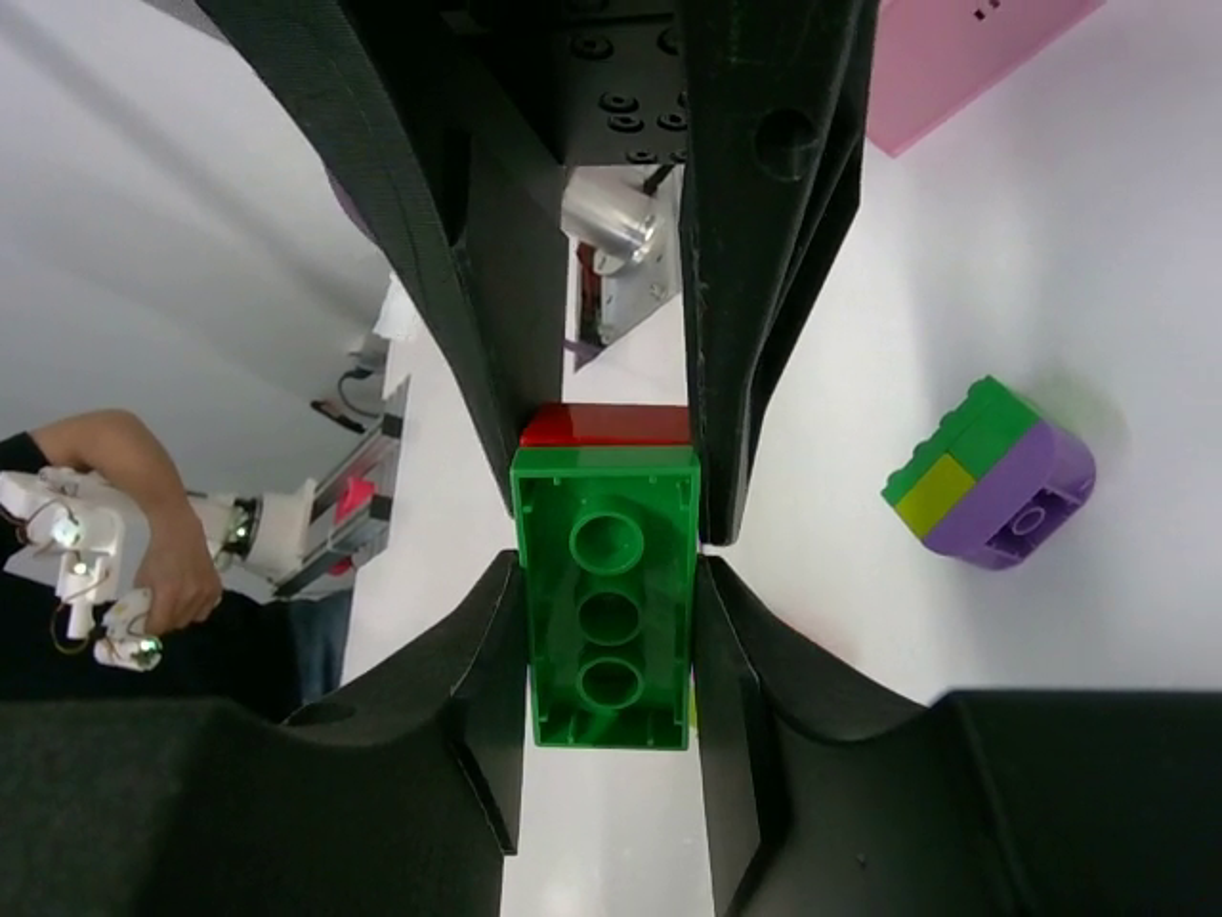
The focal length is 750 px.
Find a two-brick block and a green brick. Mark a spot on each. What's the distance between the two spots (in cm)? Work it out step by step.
Two-brick block: at (999, 478), depth ≈ 27.1 cm
Green brick: at (604, 514), depth ≈ 12.8 cm
Offset in the image plane ≈ 13.9 cm
Depth offset = 27.1 - 12.8 = 14.3 cm
Total distance = sqrt(offset in the image plane^2 + depth offset^2) = sqrt(13.9^2 + 14.3^2) = 19.9 cm
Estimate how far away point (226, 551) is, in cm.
106.8
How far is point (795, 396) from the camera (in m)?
0.408
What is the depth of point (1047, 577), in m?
0.278
